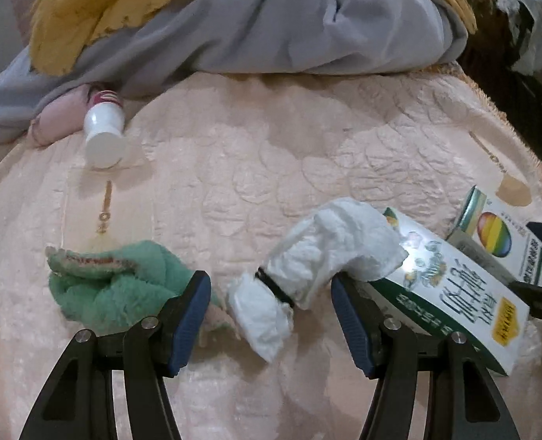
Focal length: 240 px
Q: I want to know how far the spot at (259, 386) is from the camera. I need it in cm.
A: 10.8
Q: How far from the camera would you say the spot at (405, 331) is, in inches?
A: 2.7
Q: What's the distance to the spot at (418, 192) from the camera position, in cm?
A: 16.4
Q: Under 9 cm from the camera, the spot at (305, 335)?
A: No.
